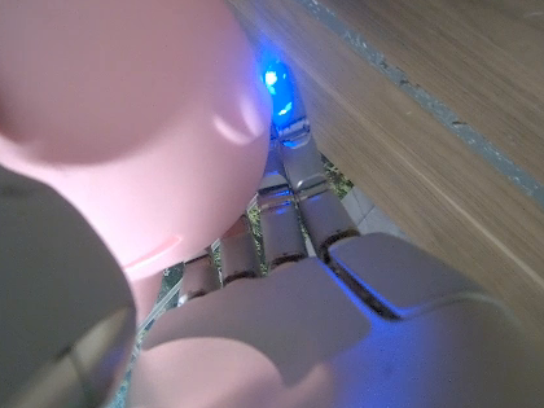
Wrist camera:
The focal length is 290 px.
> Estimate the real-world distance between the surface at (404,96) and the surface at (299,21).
Approx. 0.143m.
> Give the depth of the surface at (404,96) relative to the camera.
Approx. 0.315m.
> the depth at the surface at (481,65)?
Approx. 0.240m.
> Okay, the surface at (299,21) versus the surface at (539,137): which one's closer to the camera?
The surface at (539,137).
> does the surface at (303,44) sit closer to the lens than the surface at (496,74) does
No.
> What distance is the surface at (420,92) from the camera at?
Approx. 0.298m.
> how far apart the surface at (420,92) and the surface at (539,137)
Approx. 0.092m.
